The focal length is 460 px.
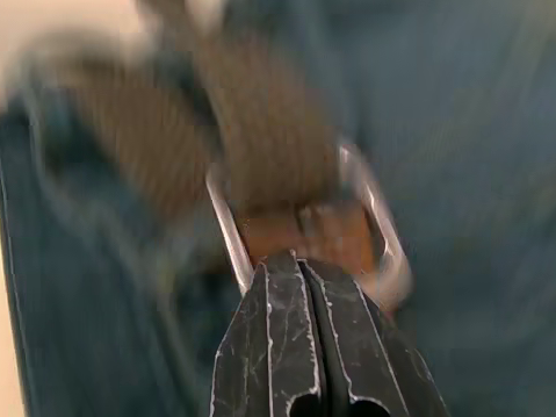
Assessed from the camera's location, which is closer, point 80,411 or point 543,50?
point 80,411

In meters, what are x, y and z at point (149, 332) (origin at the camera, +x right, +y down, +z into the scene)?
(-0.033, 0.032, 0.115)

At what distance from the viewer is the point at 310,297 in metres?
0.073

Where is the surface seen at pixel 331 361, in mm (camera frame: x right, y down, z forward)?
(7, 21, 63)

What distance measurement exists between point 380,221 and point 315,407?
0.237ft

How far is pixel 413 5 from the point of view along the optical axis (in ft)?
0.742

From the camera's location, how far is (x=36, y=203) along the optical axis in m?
0.136

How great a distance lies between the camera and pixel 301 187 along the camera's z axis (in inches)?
4.53

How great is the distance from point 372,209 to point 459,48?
0.129 metres

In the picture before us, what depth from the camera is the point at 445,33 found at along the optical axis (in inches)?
8.54

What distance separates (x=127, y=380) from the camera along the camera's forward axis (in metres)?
0.111

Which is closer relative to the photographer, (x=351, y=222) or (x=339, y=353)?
(x=339, y=353)

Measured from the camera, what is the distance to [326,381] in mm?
61

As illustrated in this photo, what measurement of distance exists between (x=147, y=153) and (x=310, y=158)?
46mm

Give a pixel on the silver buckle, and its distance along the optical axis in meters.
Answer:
(388, 239), 0.121 meters

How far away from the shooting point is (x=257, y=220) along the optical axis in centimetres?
11.0

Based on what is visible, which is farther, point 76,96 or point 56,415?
point 76,96

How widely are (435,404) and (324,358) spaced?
0.016 metres
